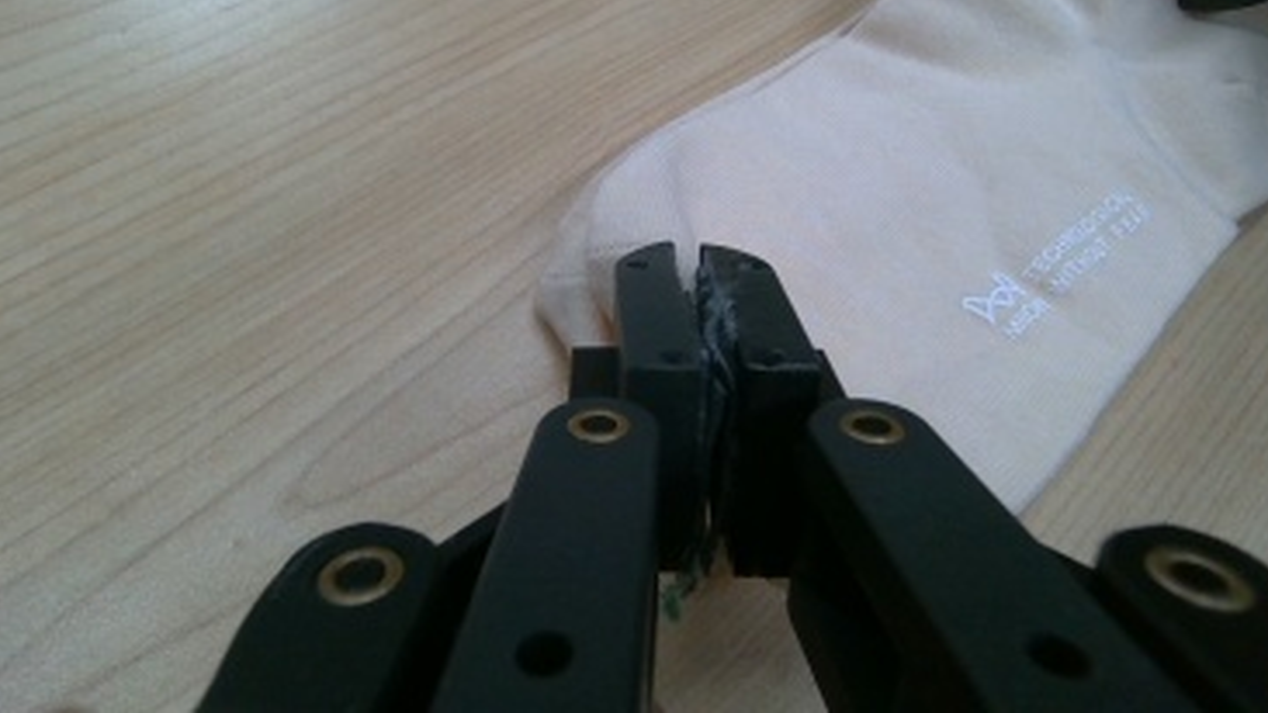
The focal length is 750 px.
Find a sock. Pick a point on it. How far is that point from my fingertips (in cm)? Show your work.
Where the fingertips would meet: pixel (677, 347), depth ≈ 11.4 cm
Sock: pixel (992, 167), depth ≈ 15.9 cm
Ahead = object depth - fingertip depth = 15.9 - 11.4 = 4.5 cm
Right of the fingertips ≈ 7.1 cm
Down from the fingertips ≈ -3.5 cm
Distance = √(ahead² + right² + down²) = √(4.5² + 7.1² + (-3.5)²) = 9.1 cm
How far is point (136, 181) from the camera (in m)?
0.131
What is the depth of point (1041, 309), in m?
0.140
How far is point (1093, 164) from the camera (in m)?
0.163
